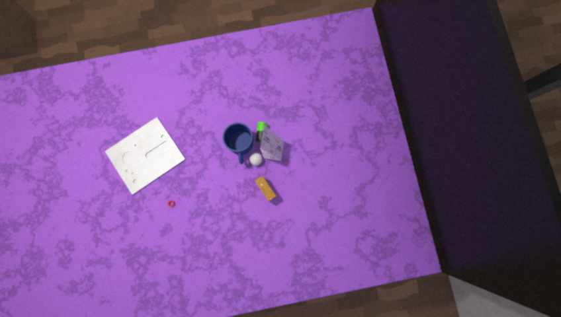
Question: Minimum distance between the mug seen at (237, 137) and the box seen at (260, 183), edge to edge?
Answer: 2.6in

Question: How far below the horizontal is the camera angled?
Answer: 81 degrees

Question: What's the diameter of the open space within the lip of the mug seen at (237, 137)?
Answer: 3.2in

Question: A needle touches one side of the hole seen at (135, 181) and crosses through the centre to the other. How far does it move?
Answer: 0.6in

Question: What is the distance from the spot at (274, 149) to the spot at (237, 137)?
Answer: 5.8in

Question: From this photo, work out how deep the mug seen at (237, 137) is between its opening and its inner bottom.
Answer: 3.0in

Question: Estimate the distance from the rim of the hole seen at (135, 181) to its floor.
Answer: 0.2in

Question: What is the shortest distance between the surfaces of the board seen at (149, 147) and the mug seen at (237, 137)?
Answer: 5.7in

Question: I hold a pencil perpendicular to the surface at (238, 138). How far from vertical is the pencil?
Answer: 0 degrees

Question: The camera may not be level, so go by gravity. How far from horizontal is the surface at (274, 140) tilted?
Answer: 72 degrees

